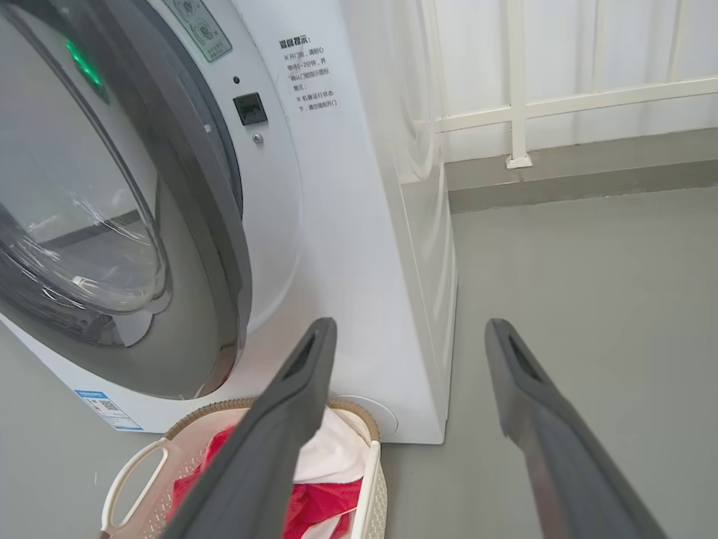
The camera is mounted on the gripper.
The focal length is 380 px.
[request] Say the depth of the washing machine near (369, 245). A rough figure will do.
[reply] About 352 mm.
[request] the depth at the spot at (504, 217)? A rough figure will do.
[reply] About 1084 mm.
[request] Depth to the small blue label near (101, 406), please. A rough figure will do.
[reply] About 678 mm.
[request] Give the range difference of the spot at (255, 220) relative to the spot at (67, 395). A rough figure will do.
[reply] About -519 mm.
